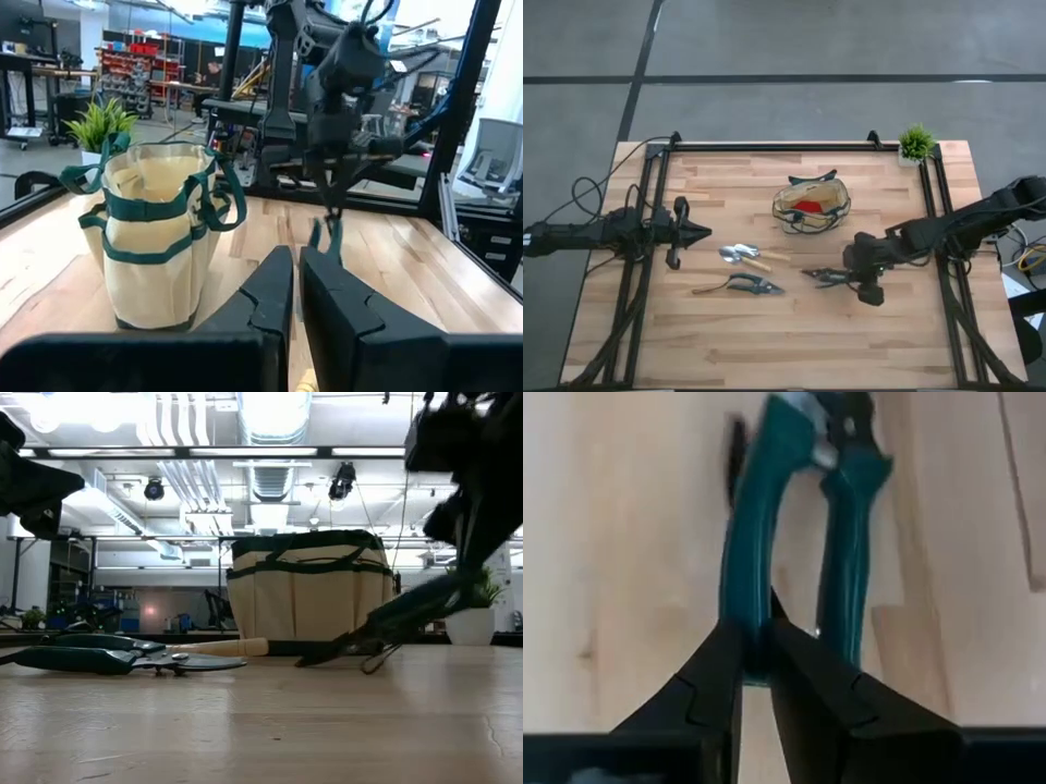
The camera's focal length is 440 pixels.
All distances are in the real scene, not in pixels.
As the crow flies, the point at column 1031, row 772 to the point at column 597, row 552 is 7.3 inches.
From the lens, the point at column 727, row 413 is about 7.3 inches away.
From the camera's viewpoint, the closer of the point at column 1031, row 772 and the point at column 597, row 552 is the point at column 1031, row 772.
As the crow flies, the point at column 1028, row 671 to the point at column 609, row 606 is 6.6 inches.
